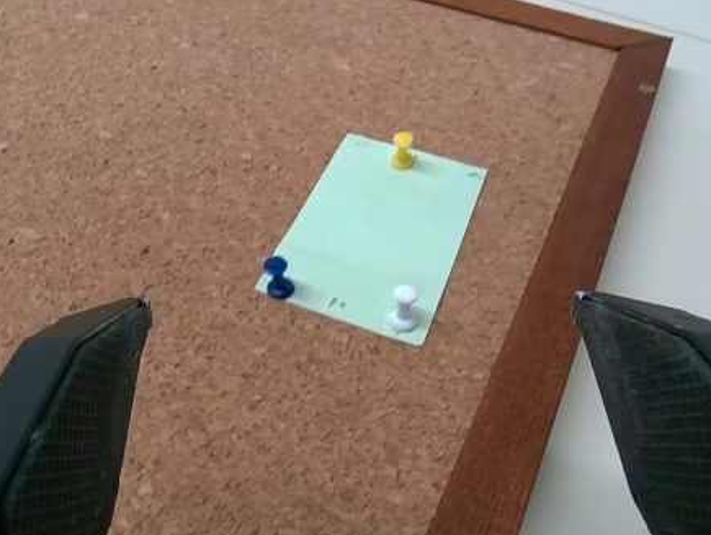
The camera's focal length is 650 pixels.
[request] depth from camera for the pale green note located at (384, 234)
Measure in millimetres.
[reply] 200 millimetres
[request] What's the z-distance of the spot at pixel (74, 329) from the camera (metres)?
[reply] 0.080 metres
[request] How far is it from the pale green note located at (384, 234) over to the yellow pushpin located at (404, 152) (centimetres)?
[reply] 3.3 centimetres
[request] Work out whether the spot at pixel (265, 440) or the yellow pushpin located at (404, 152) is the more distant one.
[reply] the yellow pushpin located at (404, 152)
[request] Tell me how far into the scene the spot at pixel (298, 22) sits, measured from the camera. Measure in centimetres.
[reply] 27.4 centimetres
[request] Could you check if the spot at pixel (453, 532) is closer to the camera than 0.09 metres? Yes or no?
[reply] no
